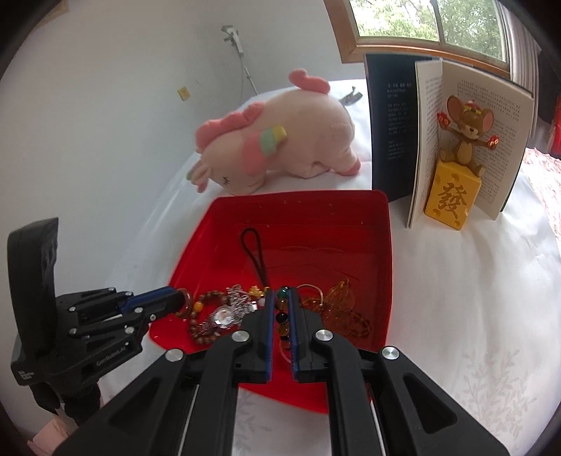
### The yellow block near <452, 200> is how far from the camera?
A) 21.3 cm B) 46.7 cm
A

### depth check: the pink plush unicorn near <277, 140> vs the watch near <224, 316>, which is farther
A) the pink plush unicorn B) the watch
A

### whether the red tray near <351, 202> is farther from the viewer than pixel <143, 305>
A) No B) Yes
B

### I'm trying to tell which is farther from the camera, pixel <406, 115> or pixel <152, 258>.
A) pixel <406, 115> B) pixel <152, 258>
B

### i need the depth for pixel <279, 390>
A) 83.4 cm B) 19.1 cm C) 39.9 cm D) 9.1 cm
B

